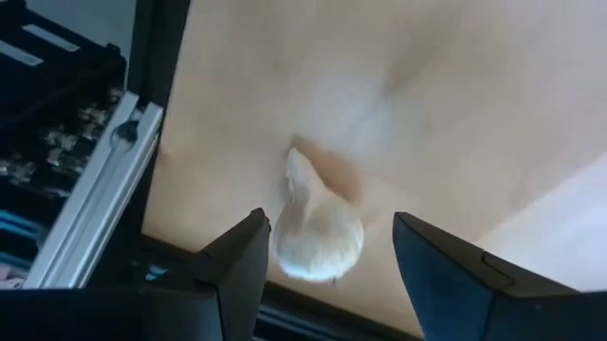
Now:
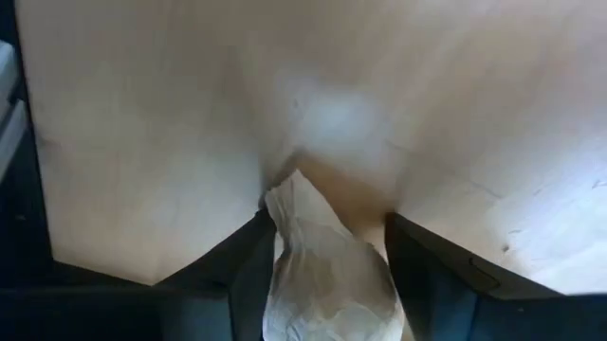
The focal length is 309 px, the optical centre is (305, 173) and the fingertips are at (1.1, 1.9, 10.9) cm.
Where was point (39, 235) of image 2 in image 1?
[137, 216]
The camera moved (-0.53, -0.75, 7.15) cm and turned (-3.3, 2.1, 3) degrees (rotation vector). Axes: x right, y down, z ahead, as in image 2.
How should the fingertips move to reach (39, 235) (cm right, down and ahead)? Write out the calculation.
In image 1: (137, 216)
Lens distortion: small
Corrected for the turn = (137, 216) rotated by (3.3, -2.1, -3) degrees = (125, 208)
Disparity in x = 125 − 39 = 86 px
Pixels from centre = 125 − 305 = -180 px
Depth = (focal length × move right − pixels from centre × move ahead) / disparity = (309 × (-0.53) − (-180) × 7.15) / 86 = (-163.77 − (-1287)) / 86 = 1123.23 / 86 = 13.1 cm
Right of the camera = (x − centre x) × depth / focal length = (39 − 305) × 13.1 / 309 = -11.3 cm
Down from the camera = (y − centre y) × depth / focal length = (235 − 173) × 13.1 / 309 = 2.6 cm
Offset = (right, down, depth) − fingertips = (-11.3, 2.6, 13.1) − (1.1, 1.9, 10.9) = (-12.4, 0.7, 2.2) cm
Would closing now pinch that exact spot? no
